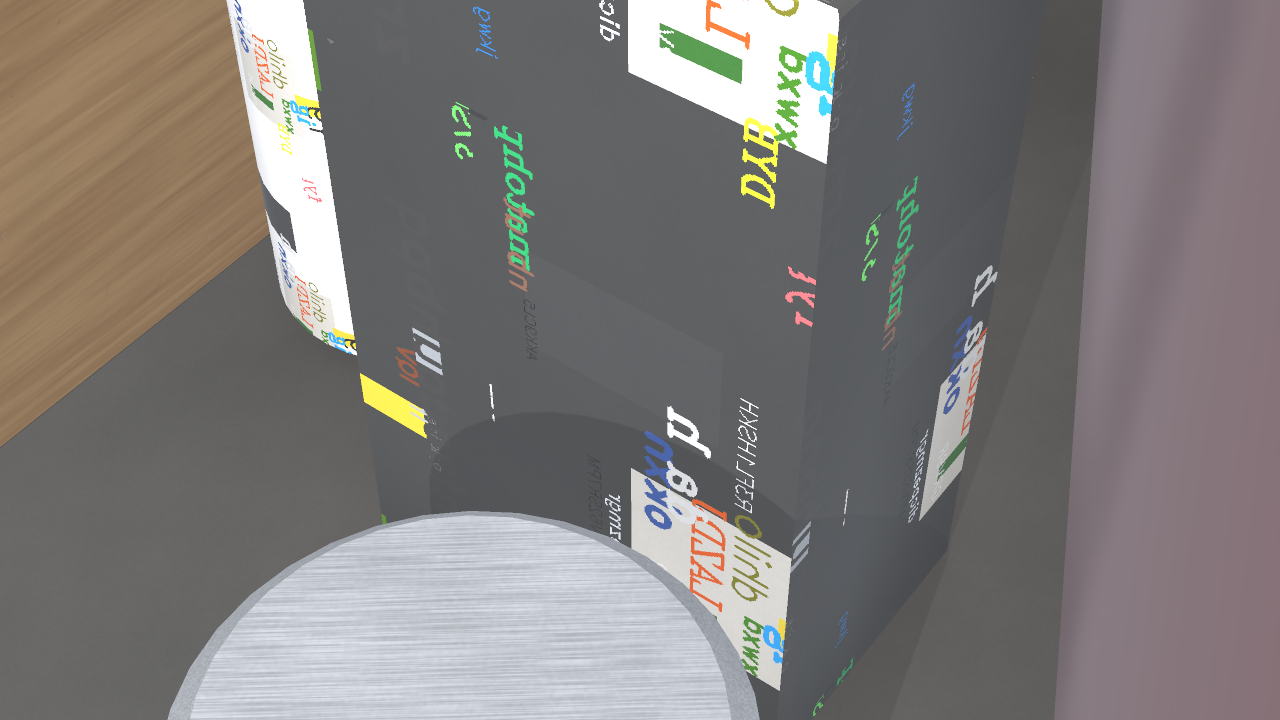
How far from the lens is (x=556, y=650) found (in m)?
0.248

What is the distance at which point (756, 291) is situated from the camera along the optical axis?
28.1 cm

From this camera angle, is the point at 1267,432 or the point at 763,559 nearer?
the point at 1267,432

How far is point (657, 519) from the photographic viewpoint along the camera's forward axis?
13.16 inches

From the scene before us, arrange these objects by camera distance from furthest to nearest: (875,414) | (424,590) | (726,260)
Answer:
1. (875,414)
2. (726,260)
3. (424,590)

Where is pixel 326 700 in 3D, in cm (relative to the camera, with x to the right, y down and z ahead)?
(-3.8, 4.2, 24.3)

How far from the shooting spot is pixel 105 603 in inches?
15.29

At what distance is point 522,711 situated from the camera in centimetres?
24.2

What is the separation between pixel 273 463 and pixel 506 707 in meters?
0.183

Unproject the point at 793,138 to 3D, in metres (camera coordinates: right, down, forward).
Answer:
(0.020, -0.029, 0.257)

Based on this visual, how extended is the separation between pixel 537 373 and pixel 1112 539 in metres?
0.097

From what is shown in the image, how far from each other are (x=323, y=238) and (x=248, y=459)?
0.050 meters

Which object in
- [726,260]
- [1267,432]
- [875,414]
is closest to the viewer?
[1267,432]

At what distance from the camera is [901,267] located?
298 mm

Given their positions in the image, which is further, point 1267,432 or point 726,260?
point 726,260

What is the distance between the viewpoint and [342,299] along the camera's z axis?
16.31 inches

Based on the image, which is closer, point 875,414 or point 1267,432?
point 1267,432

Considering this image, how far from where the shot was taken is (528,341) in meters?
0.325

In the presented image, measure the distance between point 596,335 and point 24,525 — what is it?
0.502 feet

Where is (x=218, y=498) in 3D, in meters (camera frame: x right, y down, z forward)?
(-0.086, 0.028, 0.407)

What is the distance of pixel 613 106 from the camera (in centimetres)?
27.5

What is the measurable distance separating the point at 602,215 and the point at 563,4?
0.036m

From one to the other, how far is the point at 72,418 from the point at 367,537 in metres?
0.183
